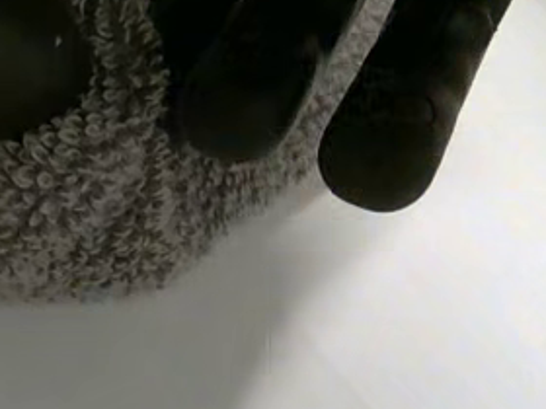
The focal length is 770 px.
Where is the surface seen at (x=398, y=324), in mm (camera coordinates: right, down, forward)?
(28, 27, 181)

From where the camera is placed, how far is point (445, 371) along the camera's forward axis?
0.180 m

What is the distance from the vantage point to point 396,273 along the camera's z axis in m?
0.194

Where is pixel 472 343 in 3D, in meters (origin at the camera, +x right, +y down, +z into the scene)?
(0.047, 0.033, 0.194)

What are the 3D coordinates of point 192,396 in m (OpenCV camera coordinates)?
(-0.014, 0.033, 0.131)

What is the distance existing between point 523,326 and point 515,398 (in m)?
0.028

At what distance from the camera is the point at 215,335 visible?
5.66 inches

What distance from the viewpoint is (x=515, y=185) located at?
0.269 meters

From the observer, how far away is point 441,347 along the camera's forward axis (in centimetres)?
18.5

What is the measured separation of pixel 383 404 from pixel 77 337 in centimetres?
6.7

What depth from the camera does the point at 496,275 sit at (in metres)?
0.222

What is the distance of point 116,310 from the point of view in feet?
0.437

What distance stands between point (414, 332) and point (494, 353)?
26 mm

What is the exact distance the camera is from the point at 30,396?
0.113 metres

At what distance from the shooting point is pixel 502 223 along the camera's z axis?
244 millimetres
